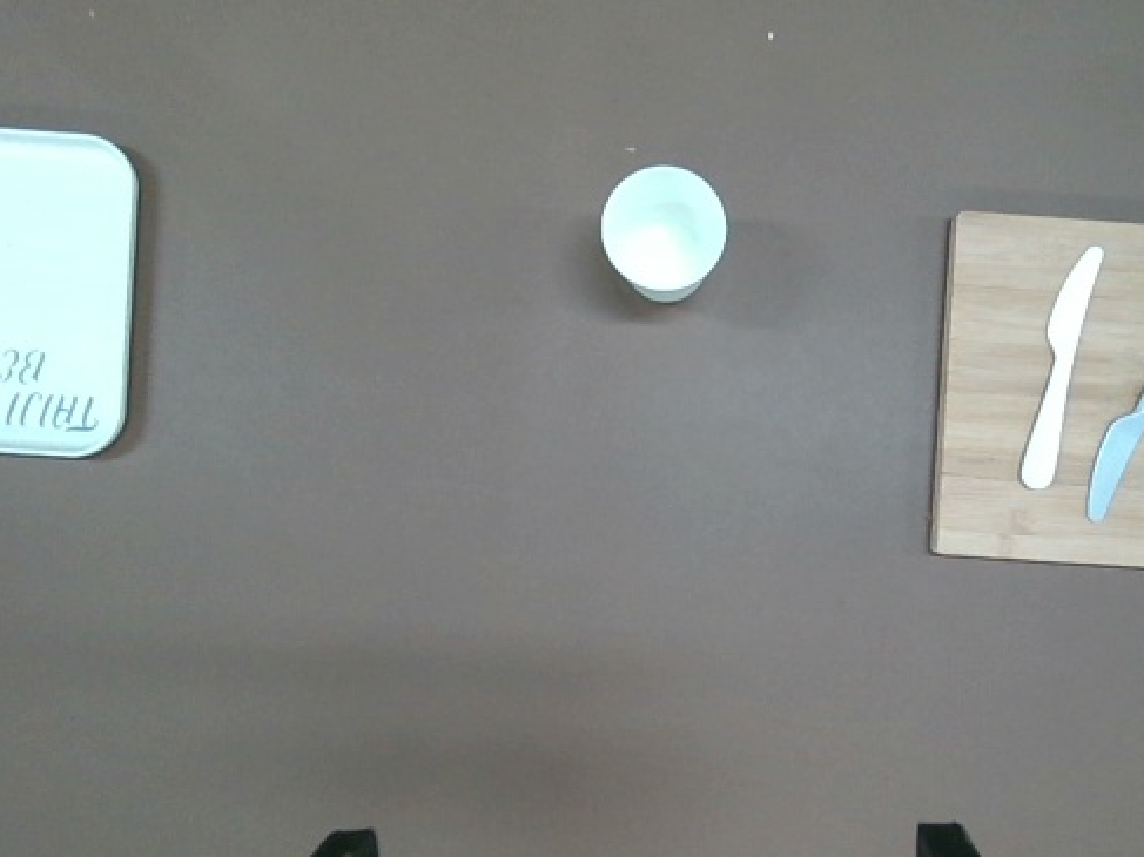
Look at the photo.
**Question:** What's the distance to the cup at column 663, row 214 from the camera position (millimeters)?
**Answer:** ~572mm

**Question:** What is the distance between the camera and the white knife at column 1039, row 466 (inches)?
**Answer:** ~25in

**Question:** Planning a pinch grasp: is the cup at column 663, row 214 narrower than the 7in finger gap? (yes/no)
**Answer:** Yes

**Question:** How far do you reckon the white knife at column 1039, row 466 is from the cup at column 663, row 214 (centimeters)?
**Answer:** ~31cm

